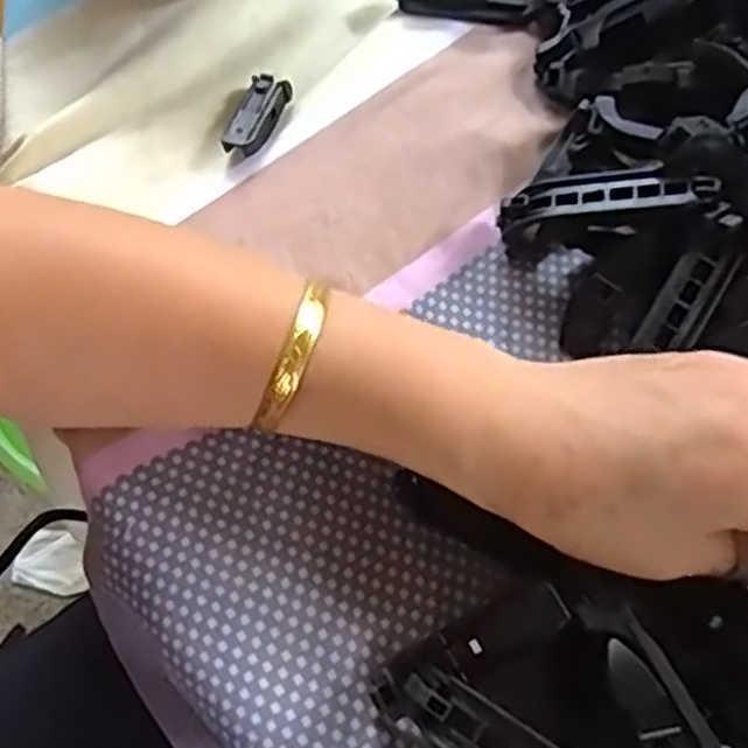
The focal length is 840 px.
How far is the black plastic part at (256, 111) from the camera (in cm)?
35.8
